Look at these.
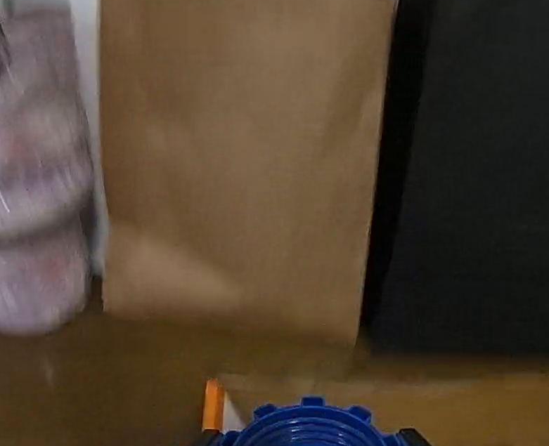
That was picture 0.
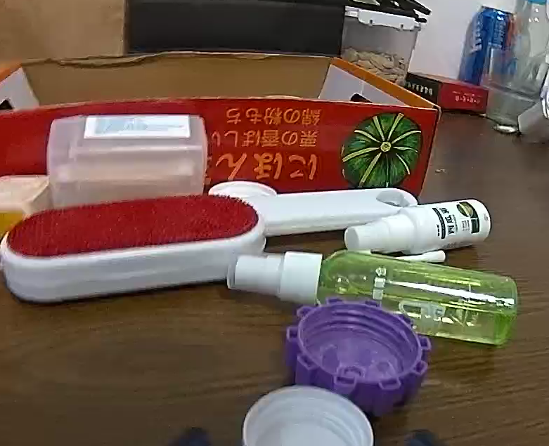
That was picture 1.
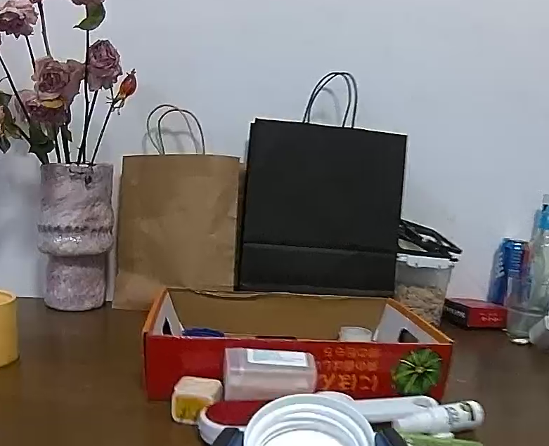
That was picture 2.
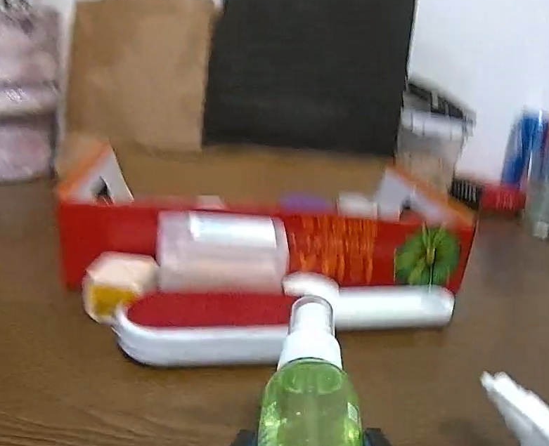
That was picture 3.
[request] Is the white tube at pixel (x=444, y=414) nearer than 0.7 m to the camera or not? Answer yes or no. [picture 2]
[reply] Yes
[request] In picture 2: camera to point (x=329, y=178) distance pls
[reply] ~0.835 m
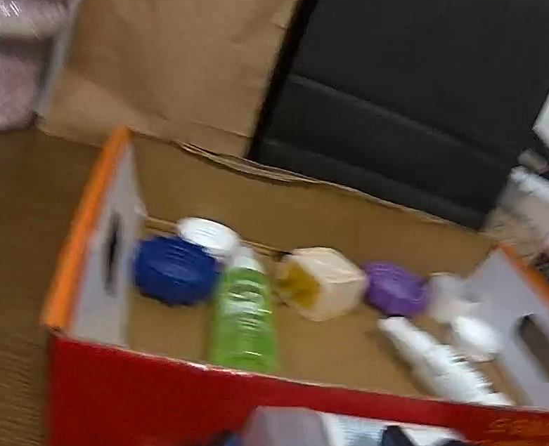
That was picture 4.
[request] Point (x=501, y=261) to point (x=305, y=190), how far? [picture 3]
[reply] ~0.238 m
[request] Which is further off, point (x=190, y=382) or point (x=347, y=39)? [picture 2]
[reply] Point (x=347, y=39)
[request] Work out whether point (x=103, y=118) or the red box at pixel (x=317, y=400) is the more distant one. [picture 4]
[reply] Point (x=103, y=118)
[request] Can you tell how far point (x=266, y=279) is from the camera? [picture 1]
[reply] ~0.229 m
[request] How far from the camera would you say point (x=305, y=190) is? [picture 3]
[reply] ~0.612 m
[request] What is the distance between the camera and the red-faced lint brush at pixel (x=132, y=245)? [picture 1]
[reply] ~0.230 m
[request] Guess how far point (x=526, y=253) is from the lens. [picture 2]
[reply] ~0.939 m
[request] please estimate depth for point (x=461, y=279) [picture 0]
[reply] ~0.357 m
